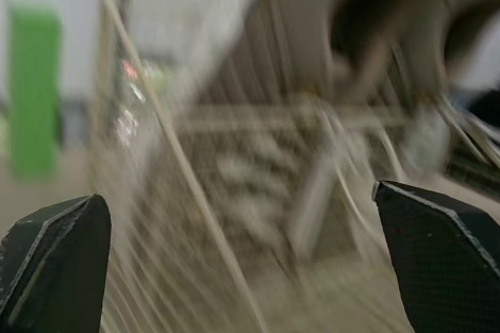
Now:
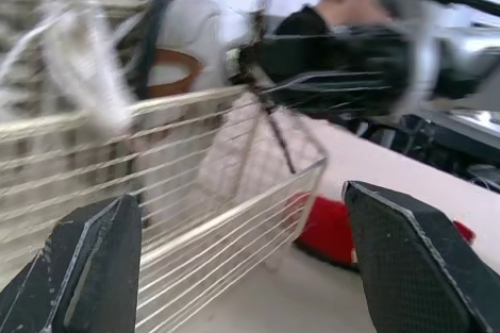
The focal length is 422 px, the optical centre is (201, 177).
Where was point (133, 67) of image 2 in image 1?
hidden
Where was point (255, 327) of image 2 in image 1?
out of view
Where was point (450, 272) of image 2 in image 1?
on the gripper
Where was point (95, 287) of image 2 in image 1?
on the gripper
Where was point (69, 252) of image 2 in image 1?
on the gripper
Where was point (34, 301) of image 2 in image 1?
on the gripper
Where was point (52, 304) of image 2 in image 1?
on the gripper
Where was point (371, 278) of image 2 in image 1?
on the gripper
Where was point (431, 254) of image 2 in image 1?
on the gripper
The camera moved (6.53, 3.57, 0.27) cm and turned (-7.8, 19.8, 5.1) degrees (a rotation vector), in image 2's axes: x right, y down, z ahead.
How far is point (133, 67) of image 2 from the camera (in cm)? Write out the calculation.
In image 1: hidden, so can't triangulate
Depth by eye ~ 25.9 cm
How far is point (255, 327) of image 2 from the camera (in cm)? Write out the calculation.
In image 1: out of view, so can't triangulate
Depth by eye ~ 28.2 cm
